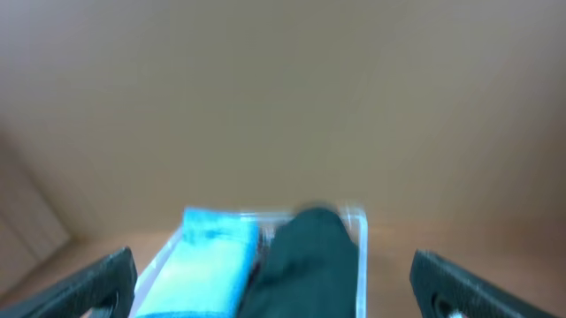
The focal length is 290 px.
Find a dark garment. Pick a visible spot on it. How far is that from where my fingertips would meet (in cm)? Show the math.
Where the fingertips would meet: at (279, 263), depth ≈ 9.5 cm
Dark garment: at (303, 285), depth ≈ 38.3 cm
Ahead = object depth − fingertip depth = 38.3 − 9.5 = 28.8 cm
Right of the fingertips ≈ 3.2 cm
Down from the fingertips ≈ 13.6 cm
Distance = √(ahead² + right² + down²) = √(28.8² + 3.2² + 13.6²) = 32.0 cm
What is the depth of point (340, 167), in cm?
62.7
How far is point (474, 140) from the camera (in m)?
0.537
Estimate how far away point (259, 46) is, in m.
0.533
